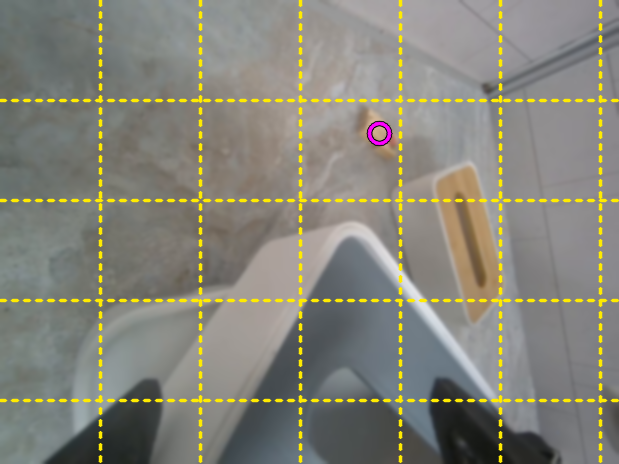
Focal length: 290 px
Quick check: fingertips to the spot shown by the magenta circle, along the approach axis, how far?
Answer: Around 29.8 cm.
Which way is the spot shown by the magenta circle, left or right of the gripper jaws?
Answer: Right.
